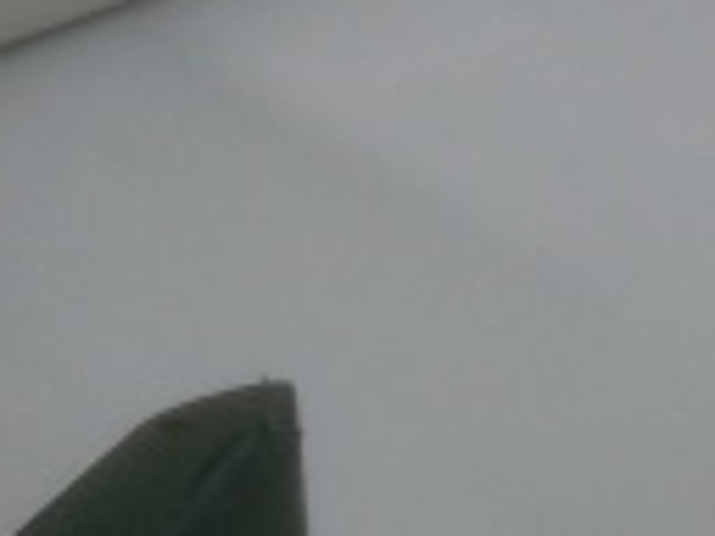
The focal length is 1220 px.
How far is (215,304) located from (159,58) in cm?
11.2

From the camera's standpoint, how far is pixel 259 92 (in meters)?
0.366

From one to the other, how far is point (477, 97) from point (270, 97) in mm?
58

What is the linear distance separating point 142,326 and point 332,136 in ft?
0.262

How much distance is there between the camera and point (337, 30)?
38.5 centimetres

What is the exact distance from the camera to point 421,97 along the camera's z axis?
0.353 meters

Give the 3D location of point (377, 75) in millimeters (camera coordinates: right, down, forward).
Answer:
(8, -55, 364)

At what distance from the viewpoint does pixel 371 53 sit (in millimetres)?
374

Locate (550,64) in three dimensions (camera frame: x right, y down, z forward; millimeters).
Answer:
(57, -60, 359)

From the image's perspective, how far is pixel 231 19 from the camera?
397 mm

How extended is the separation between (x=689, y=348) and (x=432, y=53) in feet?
0.466

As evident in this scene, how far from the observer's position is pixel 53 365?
293 millimetres

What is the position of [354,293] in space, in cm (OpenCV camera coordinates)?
(0.1, 0.6, 29.7)

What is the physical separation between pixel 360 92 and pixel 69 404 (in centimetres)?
12.6

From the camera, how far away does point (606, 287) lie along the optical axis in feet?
0.934

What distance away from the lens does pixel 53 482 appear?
0.875ft

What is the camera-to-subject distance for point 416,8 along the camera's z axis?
0.390 m
